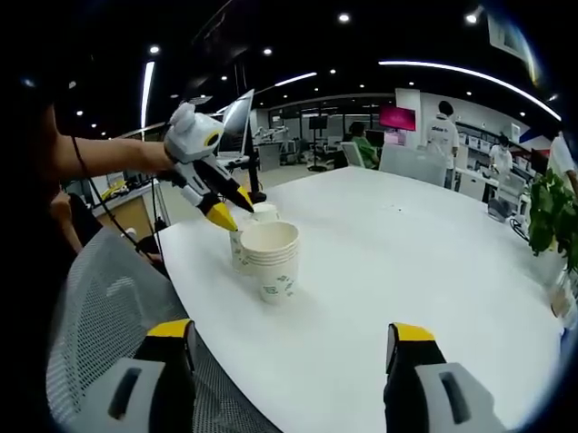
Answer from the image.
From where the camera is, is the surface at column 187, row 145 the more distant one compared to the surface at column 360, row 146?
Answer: No.
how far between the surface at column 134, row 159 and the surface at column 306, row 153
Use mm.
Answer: 5190
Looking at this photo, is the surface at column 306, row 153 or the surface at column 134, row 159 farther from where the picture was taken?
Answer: surface at column 306, row 153
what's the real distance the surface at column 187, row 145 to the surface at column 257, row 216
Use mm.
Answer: 185
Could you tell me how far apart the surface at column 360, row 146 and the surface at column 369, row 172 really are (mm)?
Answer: 1072
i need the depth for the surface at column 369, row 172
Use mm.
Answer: 1091
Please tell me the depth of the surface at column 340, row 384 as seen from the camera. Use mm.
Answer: 138
